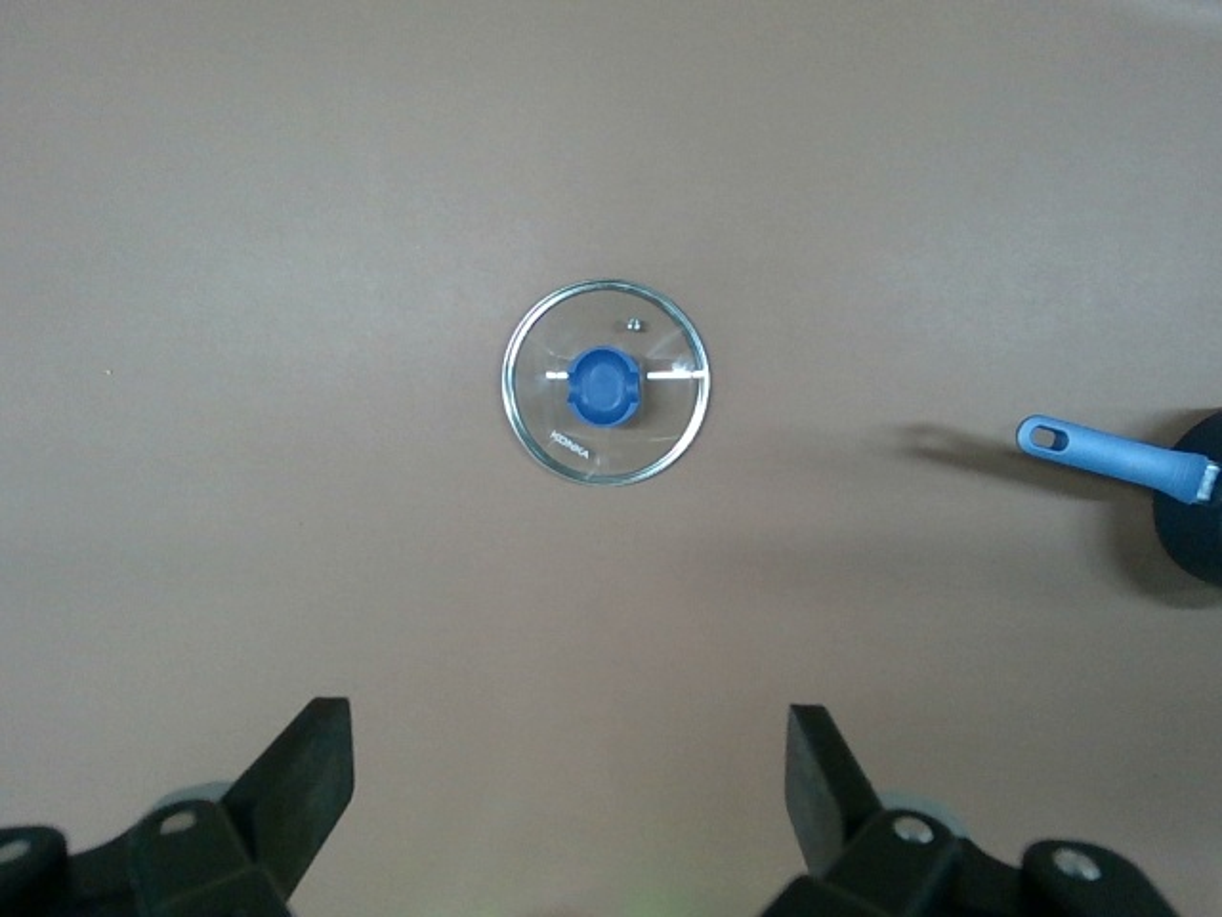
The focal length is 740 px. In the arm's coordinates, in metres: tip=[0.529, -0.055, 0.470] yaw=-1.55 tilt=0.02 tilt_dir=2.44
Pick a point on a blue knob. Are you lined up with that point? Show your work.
Blue knob: at (604, 377)
Where the gripper would land: (612, 483)
Gap right in the picture ≈ -0.003 m
Gap up in the picture ≈ 0.089 m
Picture right, in the arm's axes = (cos(yaw), sin(yaw)) = (cos(-1.55), sin(-1.55)) = (0.021, -1.000)
Picture up, in the arm's axes = (-sin(yaw), cos(yaw)) = (1.000, 0.021)
Move = gap right * picture right + gap up * picture up = -0.003 * (0.021, -1.000) + 0.089 * (1.000, 0.021) = (0.089, 0.005) m
Goal = tip + move = (0.529, -0.055) + (0.089, 0.005) = (0.618, -0.050) m
Distance to move = sqrt(0.089^2 + 0.005^2) = 0.089 m
Lined up (within 0.02 m)? 0.089 >= 0.02, so no
